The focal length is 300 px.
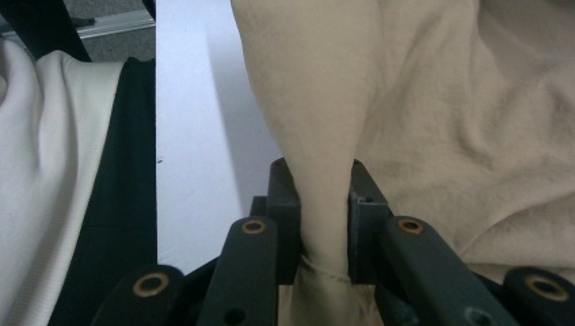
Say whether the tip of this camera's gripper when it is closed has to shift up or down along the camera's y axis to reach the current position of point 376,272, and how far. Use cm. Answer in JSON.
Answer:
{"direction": "down", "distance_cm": 2.2}

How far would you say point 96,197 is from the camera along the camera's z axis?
0.727ft

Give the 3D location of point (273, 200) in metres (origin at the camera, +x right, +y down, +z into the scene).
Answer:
(-0.004, 0.010, 0.080)

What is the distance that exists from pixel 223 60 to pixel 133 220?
136 mm

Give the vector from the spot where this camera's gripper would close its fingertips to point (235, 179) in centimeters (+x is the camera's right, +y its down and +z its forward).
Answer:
(-3.4, 0.2, 3.2)

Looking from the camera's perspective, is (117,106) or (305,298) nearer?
(305,298)

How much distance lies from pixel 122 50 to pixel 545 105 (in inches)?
49.73

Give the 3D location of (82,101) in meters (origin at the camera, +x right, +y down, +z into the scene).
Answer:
(-0.180, -0.054, 0.257)

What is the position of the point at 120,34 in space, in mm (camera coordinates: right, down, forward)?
(-642, -491, 1124)

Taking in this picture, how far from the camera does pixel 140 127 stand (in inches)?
9.81

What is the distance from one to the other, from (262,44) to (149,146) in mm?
192

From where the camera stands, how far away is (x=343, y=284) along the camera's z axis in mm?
77

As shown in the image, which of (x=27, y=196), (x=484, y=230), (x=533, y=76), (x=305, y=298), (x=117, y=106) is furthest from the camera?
(x=117, y=106)

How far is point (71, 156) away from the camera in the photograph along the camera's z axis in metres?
0.223

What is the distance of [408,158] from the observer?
4.97 inches

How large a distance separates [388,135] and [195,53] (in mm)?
124

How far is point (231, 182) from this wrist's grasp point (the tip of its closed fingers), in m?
0.048

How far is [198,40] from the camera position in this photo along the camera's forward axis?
18.4 centimetres

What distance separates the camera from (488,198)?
0.112 metres

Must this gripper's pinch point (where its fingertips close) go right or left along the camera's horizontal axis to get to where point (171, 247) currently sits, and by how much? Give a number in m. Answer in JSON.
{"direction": "left", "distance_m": 0.060}

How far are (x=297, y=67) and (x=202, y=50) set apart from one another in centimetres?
11.9

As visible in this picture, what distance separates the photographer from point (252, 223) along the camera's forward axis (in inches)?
2.92

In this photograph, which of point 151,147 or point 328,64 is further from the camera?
point 151,147

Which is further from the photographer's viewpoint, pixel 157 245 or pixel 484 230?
pixel 157 245

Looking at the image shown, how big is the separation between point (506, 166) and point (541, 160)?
0.053 feet

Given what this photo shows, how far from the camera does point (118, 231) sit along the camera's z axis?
214 millimetres

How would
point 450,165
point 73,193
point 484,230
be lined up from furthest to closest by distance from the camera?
point 73,193
point 450,165
point 484,230
